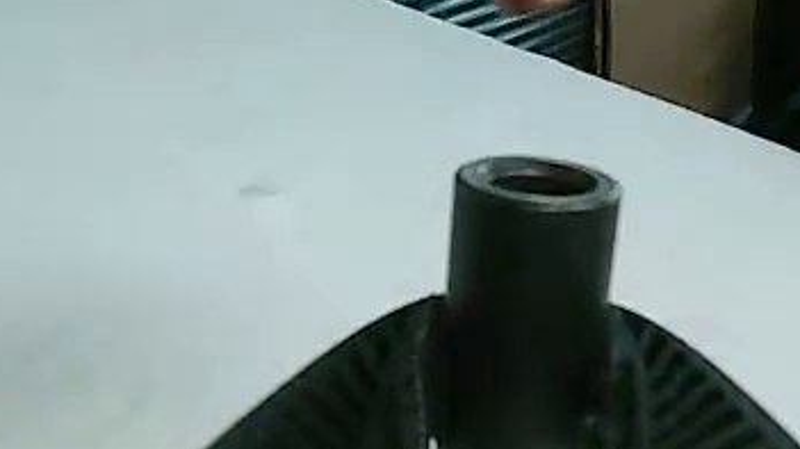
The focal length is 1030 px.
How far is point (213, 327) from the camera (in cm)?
33.4
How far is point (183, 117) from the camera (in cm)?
45.7
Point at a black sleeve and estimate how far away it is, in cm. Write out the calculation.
Position in the image: (532, 313)
Edges: (431, 323), (611, 332)
Size in the image = √((611 − 431)² + (332 − 323)²) = 180 px
Physical size ≈ 2.2 cm
Depth = focal length × physical size ÷ size in the image = 1030 × 2.2 ÷ 180 = 12.6 cm
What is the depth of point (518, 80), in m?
0.519
